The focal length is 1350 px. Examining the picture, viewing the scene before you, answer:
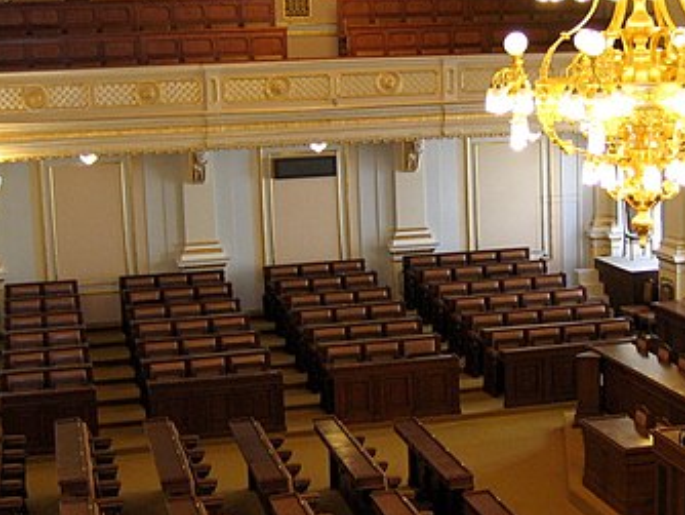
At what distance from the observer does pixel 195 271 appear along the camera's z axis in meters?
20.5

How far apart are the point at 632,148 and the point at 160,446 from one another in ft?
21.1

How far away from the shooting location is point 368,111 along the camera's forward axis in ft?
60.6

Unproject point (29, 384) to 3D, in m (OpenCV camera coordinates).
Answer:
(-3.52, 1.43, 15.61)

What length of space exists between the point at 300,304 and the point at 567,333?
3.79 m

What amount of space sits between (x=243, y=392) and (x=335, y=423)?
2.22 m

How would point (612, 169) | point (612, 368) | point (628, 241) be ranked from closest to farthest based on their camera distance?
point (612, 169)
point (612, 368)
point (628, 241)

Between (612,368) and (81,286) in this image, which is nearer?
(612,368)

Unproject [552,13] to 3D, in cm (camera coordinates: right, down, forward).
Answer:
(330, -384, 2090)

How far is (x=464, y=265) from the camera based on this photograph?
20.1m

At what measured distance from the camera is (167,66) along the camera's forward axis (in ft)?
58.8

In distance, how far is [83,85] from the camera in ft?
58.0

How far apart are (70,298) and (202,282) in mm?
1835

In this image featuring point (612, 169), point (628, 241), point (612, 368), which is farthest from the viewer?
point (628, 241)

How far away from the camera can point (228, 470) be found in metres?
14.8

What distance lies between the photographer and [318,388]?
1713 cm

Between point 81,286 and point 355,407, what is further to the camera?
point 81,286

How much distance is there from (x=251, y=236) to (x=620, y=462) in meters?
10.2

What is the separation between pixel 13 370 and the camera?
15744 millimetres

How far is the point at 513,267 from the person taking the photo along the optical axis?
19.7 meters

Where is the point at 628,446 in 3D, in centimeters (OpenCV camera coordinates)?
(258, 171, 1208)

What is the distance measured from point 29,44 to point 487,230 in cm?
769
